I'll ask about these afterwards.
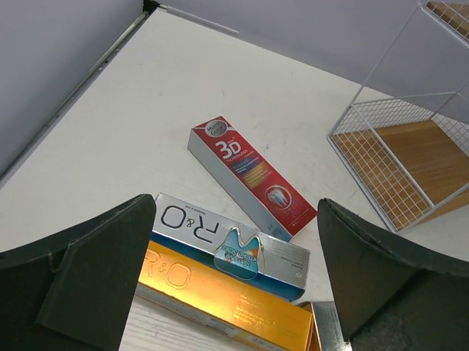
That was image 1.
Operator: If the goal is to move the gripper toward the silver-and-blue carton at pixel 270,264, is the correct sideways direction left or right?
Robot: Right.
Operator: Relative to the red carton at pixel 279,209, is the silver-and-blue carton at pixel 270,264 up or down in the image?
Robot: Down.
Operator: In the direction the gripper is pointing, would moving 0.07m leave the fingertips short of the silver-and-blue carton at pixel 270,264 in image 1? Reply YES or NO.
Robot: NO.
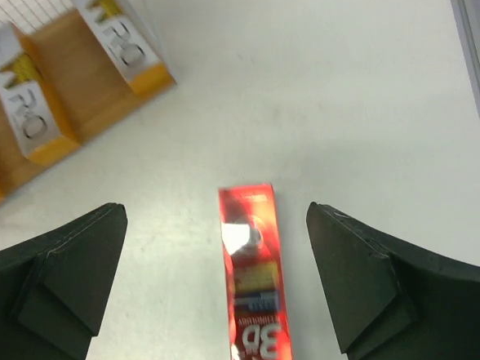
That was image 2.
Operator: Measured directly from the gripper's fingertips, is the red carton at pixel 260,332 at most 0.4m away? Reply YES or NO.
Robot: YES.
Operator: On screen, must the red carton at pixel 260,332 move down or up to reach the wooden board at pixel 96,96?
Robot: Up.
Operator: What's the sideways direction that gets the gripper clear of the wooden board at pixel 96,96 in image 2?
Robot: Right.
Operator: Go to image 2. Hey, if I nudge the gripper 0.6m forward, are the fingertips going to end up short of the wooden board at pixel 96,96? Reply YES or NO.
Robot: NO.
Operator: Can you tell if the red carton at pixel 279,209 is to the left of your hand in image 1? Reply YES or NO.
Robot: NO.
